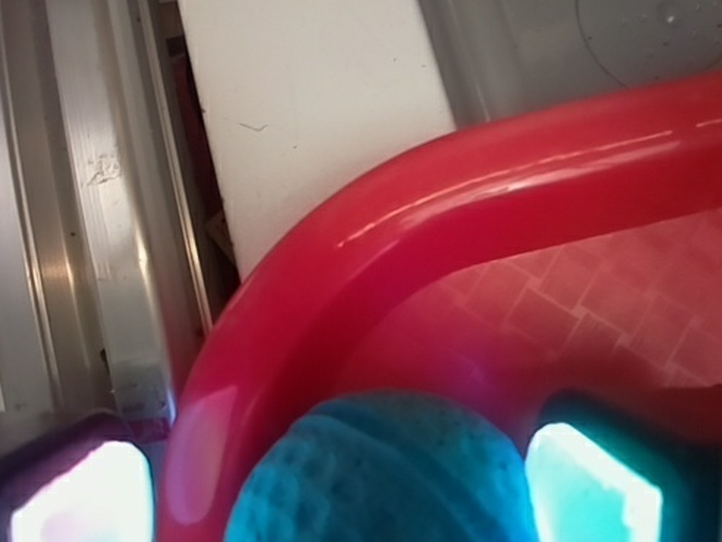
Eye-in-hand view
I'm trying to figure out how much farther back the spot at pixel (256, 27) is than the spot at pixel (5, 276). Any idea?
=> 2.2 centimeters
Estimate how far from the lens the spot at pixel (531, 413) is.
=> 7.8 centimeters
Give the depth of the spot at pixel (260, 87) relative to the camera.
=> 8.9 centimeters
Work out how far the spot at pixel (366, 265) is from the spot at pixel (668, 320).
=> 5.1 centimeters
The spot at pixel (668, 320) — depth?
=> 7.9 centimeters
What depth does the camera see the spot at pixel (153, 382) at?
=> 6.8 centimeters
